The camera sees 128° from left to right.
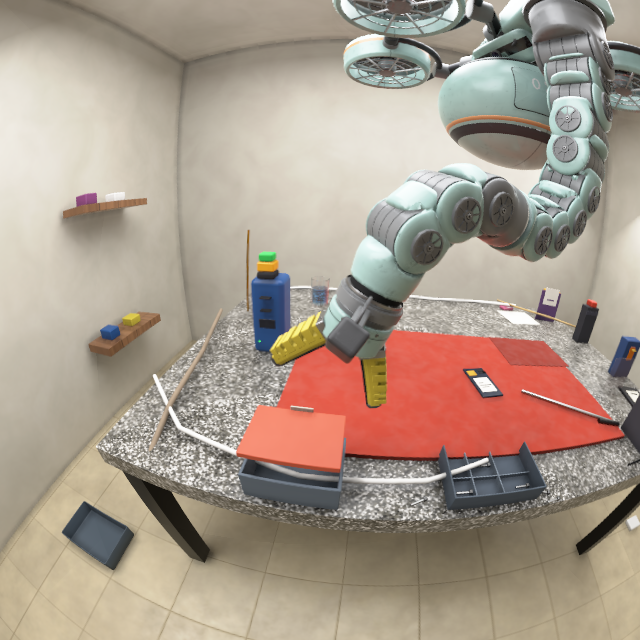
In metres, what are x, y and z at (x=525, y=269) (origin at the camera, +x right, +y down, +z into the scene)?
(1.633, -0.401, 1.841)

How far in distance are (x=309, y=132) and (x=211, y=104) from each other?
849 mm

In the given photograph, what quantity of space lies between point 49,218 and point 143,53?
1.34m

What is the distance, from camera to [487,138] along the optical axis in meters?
0.40

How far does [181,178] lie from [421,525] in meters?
2.52

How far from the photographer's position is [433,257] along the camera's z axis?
0.735 ft

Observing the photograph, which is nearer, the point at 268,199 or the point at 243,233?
the point at 268,199

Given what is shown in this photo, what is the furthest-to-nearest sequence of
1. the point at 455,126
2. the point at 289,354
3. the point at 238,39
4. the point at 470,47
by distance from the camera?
1. the point at 238,39
2. the point at 470,47
3. the point at 455,126
4. the point at 289,354

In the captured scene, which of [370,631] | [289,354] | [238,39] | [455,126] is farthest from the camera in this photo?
[238,39]

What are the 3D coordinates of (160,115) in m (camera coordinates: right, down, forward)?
(-1.187, -1.522, 1.509)

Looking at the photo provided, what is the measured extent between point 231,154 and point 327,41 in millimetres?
1156

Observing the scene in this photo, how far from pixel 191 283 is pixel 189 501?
1770 millimetres

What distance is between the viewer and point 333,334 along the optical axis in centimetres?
20.0

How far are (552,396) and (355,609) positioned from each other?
1.01 meters

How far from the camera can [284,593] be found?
707 mm

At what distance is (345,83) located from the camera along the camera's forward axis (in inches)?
59.78

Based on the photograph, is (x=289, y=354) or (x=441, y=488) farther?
(x=441, y=488)

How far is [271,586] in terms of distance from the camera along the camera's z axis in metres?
0.73

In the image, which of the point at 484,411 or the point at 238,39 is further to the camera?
the point at 238,39

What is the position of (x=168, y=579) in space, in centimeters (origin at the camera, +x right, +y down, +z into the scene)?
(-59.1, 101.3, 67.1)

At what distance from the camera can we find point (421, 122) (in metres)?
1.56

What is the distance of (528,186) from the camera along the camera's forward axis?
1589 millimetres

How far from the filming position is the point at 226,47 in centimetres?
139.2
